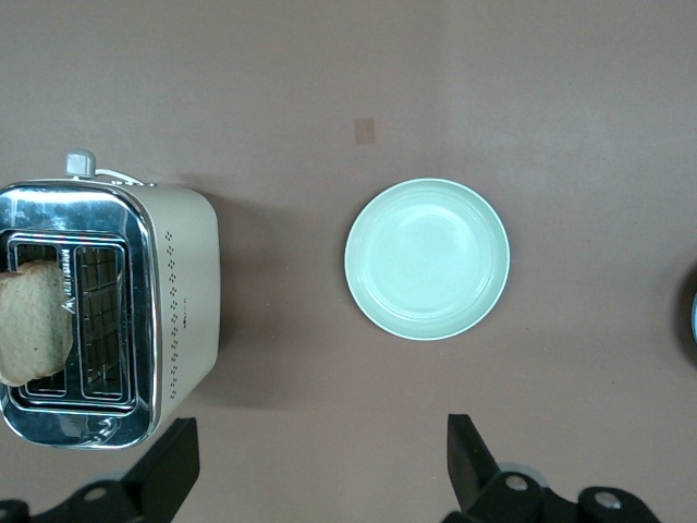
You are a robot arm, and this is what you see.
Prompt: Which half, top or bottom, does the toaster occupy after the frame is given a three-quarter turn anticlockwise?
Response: Top

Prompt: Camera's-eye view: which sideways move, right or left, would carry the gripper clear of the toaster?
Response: Right

